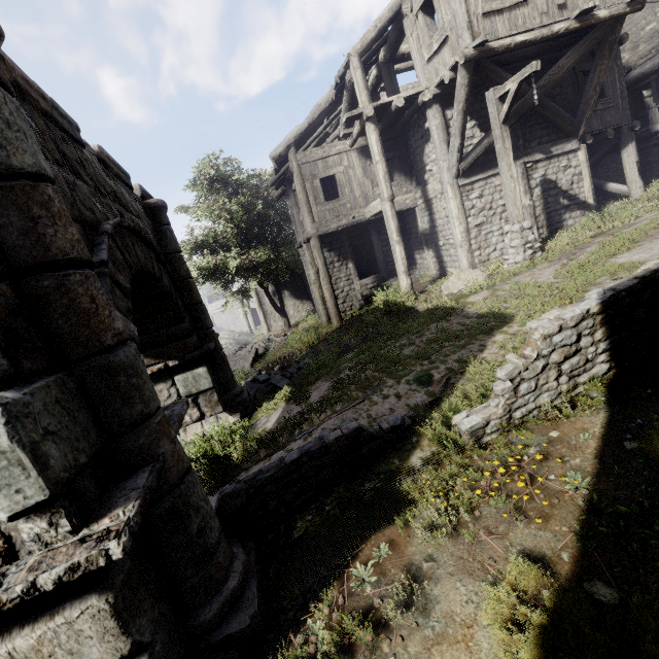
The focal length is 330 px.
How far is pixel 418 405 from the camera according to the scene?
4.59 m

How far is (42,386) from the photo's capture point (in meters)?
1.97

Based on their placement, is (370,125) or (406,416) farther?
(370,125)

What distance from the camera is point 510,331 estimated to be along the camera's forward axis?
5.53m

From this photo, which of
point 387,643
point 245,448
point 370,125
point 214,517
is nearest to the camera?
point 387,643

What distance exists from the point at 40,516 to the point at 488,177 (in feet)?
44.2

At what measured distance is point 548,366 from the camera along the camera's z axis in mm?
3689

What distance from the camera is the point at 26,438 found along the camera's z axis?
1744mm

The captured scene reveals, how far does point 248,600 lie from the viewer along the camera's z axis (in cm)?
293

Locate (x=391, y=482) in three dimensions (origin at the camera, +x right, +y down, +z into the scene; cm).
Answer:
(75, 185, 398)

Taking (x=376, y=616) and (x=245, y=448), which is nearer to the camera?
(x=376, y=616)

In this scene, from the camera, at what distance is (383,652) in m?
2.40

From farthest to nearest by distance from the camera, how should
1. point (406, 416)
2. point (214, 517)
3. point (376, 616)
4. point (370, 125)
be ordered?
point (370, 125), point (406, 416), point (214, 517), point (376, 616)

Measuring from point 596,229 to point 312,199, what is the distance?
9630mm

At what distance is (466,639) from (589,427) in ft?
7.77

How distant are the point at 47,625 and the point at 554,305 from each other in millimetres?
7019

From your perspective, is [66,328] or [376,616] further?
[376,616]

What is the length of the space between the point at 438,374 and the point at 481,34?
9452 millimetres

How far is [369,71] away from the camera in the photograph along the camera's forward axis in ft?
46.0

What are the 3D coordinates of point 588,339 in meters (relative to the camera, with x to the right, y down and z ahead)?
(2.91, 0.11, 3.70)

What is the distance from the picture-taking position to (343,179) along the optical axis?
13367mm

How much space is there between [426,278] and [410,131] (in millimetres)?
5720

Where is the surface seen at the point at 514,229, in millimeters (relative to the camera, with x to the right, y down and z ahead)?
(5219, -2835, 9305)
